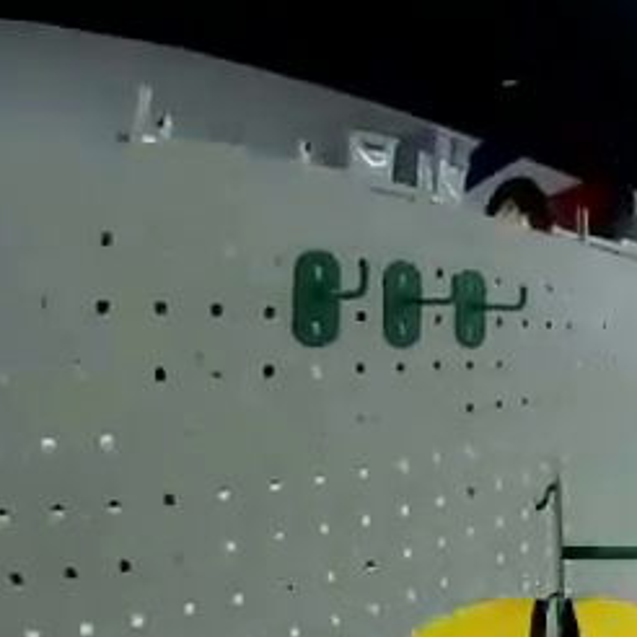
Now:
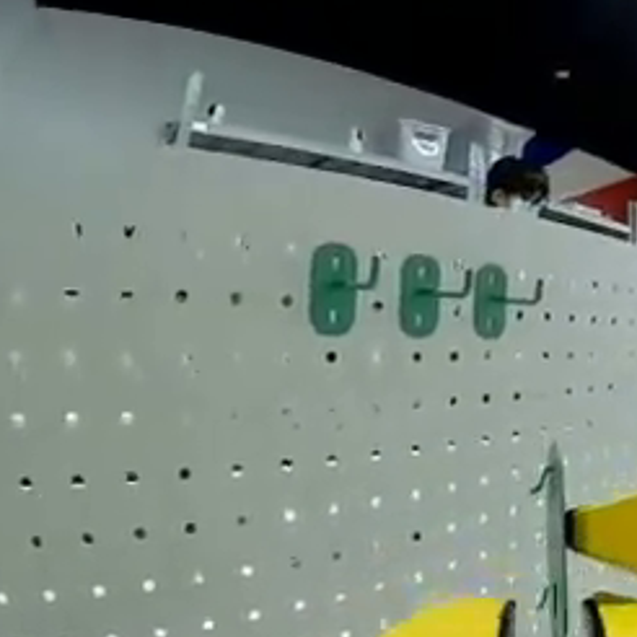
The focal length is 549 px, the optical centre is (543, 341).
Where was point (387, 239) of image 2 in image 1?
[369, 245]
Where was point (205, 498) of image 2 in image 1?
[192, 524]
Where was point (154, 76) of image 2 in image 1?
[101, 91]
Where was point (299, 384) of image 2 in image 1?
[284, 398]
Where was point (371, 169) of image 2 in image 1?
hidden
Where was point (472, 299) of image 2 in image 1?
[453, 306]
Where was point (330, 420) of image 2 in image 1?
[317, 436]
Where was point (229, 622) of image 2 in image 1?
out of view
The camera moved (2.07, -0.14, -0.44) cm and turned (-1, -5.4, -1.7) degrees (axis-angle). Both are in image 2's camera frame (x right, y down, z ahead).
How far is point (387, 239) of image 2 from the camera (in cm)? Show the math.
In image 1: (369, 245)
Lens distortion: too large to triangulate
Estimated depth ≈ 27.4 cm
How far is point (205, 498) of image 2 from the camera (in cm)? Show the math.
In image 1: (192, 524)
Lens distortion: too large to triangulate
Estimated depth ≈ 20.5 cm
